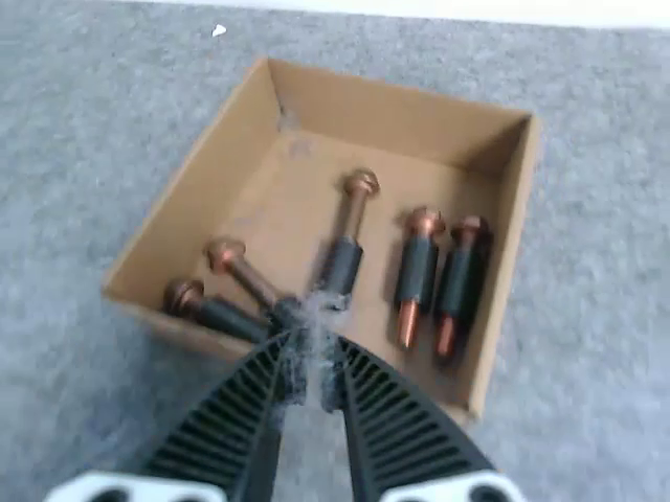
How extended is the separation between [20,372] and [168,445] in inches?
7.45

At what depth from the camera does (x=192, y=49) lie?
0.346 m

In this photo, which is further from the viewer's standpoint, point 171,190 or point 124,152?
point 124,152

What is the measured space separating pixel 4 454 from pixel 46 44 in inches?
11.75

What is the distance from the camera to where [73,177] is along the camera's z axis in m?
0.287

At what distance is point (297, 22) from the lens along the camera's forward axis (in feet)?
1.178

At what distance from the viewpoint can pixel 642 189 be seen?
0.267 meters

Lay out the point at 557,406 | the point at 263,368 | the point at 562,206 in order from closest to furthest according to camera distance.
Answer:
1. the point at 263,368
2. the point at 557,406
3. the point at 562,206

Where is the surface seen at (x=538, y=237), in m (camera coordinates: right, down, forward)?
(0.102, -0.007, 0.253)

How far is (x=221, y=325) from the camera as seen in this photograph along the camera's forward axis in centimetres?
21.5

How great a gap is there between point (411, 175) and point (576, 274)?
0.337 feet

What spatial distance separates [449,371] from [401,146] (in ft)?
0.438

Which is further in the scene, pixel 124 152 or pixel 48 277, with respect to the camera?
pixel 124 152

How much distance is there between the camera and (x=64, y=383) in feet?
0.725

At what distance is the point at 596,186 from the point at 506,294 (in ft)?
0.430

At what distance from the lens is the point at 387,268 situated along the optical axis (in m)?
0.245

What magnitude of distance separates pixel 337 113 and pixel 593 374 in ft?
0.618

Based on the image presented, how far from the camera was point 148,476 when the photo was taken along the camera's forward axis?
0.076 metres

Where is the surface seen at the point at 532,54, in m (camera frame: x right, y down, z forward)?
(0.129, -0.137, 0.330)

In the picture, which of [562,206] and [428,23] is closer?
[562,206]

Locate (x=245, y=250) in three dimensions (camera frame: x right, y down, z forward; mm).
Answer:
(-54, -1, 249)

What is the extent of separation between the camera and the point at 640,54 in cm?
32.6

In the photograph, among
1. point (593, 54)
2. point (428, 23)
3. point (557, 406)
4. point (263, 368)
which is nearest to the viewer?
point (263, 368)
